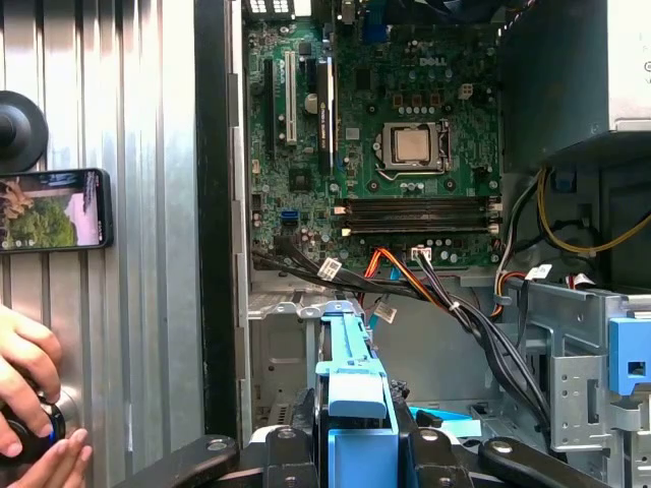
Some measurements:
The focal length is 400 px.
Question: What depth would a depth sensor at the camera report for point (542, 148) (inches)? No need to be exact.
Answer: The depth is 13 inches.

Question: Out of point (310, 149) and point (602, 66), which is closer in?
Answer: Point (602, 66), I think.

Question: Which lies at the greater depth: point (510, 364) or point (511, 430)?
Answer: Point (511, 430) is farther.

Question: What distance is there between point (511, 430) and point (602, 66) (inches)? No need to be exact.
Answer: Roughly 12 inches.

